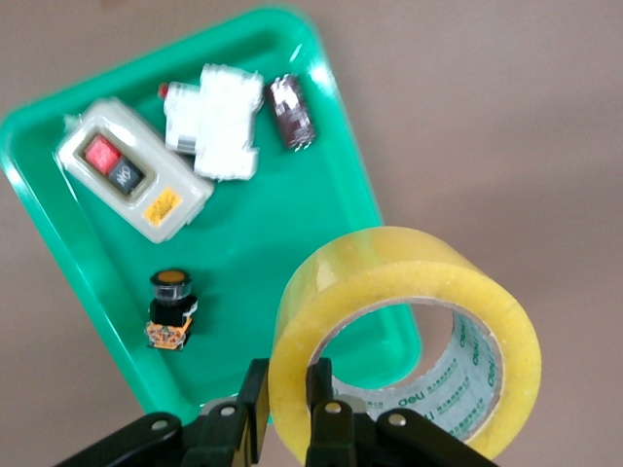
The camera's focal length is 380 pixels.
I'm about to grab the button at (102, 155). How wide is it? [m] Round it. 0.02
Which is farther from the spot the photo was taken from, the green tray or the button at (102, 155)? green tray
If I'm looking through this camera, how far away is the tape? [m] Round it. 0.17
